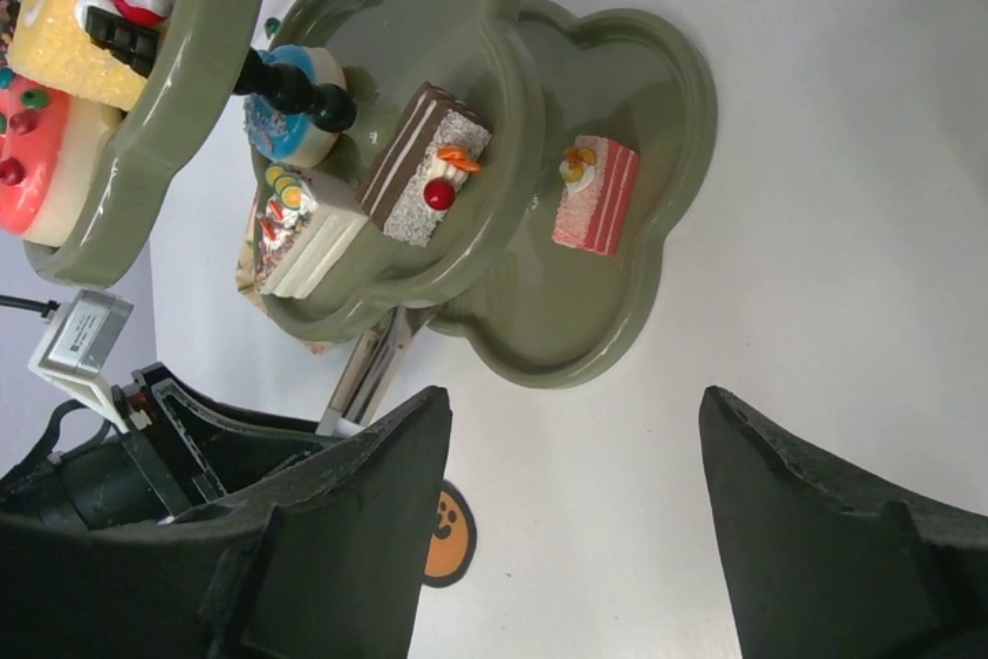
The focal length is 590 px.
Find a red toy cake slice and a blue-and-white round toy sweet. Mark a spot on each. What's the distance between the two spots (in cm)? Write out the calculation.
Red toy cake slice: pixel (598, 168), depth ≈ 34.2 cm
Blue-and-white round toy sweet: pixel (287, 137), depth ≈ 31.3 cm
Difference across the image ≈ 16.7 cm
Depth difference = 34.2 - 31.3 = 2.9 cm
Straight-line distance = √(difference across the image² + depth difference²) = √(16.7² + 2.9²) = 16.9 cm
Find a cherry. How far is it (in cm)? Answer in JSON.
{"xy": [441, 191], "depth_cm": 24.8}
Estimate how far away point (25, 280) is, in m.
0.773
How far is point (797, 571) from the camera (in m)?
0.084
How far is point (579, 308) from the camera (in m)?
0.379
